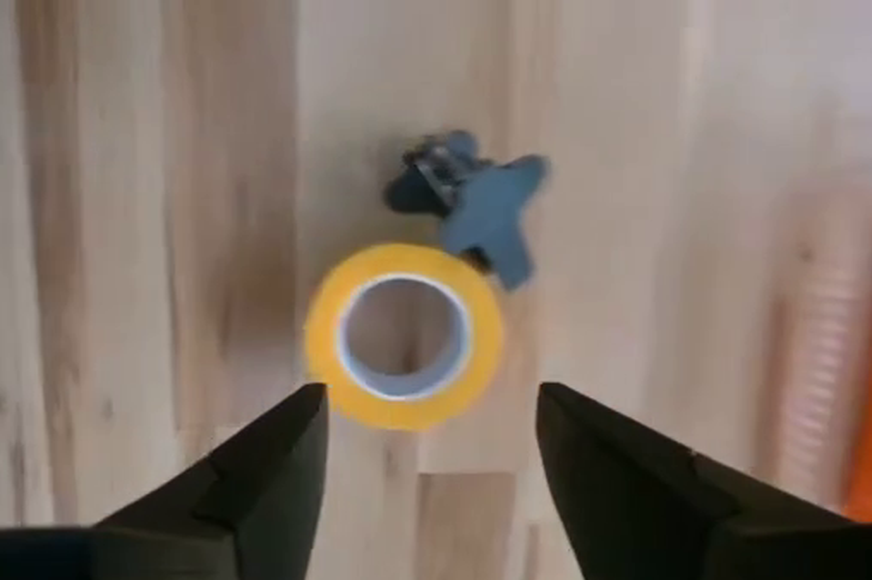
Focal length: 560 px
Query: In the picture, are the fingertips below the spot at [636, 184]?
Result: yes
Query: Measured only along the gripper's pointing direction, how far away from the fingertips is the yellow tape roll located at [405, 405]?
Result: 2.4 in
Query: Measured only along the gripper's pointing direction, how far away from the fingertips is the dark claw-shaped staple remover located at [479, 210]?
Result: 2.3 in
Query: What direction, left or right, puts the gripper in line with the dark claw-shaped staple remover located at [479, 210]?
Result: right
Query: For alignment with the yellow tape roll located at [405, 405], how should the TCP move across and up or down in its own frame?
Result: 0.2 in to the left, 1.4 in down
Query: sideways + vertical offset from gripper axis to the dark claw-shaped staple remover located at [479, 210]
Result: 0.5 in to the right, 1.1 in up
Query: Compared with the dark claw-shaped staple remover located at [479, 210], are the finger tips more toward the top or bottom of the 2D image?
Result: bottom
